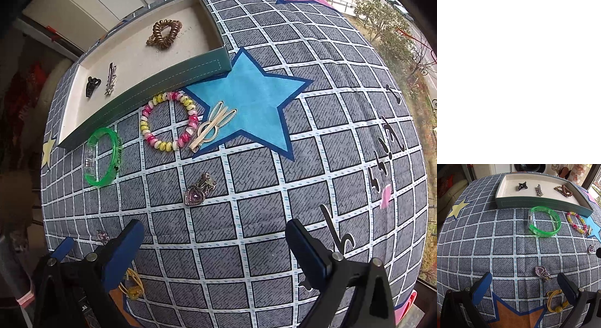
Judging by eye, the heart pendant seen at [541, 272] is 12.2 cm from the camera.
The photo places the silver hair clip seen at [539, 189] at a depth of 18.9 cm.
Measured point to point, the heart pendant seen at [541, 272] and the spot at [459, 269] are 16.9 cm apart.
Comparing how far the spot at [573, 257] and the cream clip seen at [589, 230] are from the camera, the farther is the cream clip seen at [589, 230].
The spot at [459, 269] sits 12.6 cm from the camera.
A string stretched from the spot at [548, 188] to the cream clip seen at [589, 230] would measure 19.3 cm.
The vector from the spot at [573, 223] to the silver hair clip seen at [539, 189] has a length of 14.4 cm.
